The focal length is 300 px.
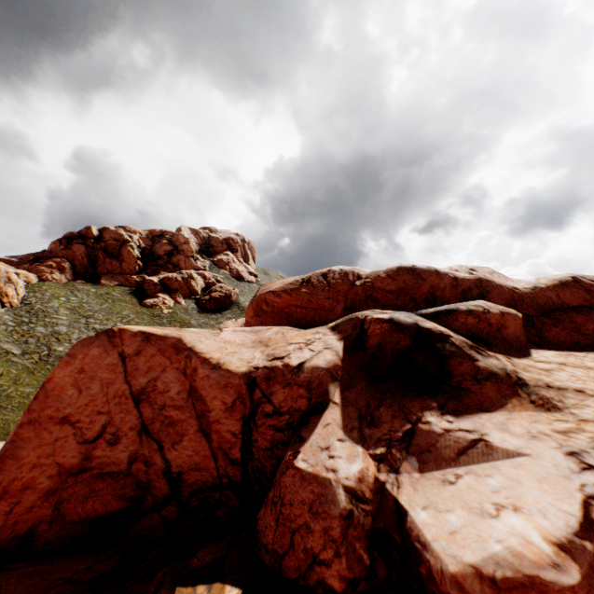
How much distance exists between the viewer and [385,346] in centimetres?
1813

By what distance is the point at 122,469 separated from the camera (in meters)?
16.6

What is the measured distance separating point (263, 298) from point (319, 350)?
409 inches

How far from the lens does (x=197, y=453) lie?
16.4 meters

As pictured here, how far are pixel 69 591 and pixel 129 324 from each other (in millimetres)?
42053

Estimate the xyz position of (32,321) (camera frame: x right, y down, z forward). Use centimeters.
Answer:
(-3579, 331, 4035)

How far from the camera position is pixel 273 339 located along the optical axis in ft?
65.8

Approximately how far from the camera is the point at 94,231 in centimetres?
6143

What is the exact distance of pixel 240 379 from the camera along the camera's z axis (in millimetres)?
16603

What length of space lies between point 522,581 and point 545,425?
23.3 feet

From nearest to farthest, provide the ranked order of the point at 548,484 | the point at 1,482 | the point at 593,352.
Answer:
the point at 548,484, the point at 1,482, the point at 593,352

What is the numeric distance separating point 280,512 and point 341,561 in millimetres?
2968

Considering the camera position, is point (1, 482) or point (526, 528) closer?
point (526, 528)

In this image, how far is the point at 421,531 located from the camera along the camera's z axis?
972cm

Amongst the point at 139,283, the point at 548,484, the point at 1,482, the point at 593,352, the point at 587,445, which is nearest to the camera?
the point at 548,484

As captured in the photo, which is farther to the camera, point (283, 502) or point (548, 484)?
point (283, 502)

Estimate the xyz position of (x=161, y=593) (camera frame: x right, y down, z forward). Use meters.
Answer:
(-5.17, 11.33, 11.37)

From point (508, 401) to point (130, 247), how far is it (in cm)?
6841

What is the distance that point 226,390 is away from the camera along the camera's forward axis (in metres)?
16.4

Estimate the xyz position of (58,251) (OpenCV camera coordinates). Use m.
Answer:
(-45.92, -8.74, 57.45)

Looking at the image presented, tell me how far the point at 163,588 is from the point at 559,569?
13129mm

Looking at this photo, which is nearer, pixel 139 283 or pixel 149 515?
pixel 149 515

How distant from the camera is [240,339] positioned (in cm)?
2019
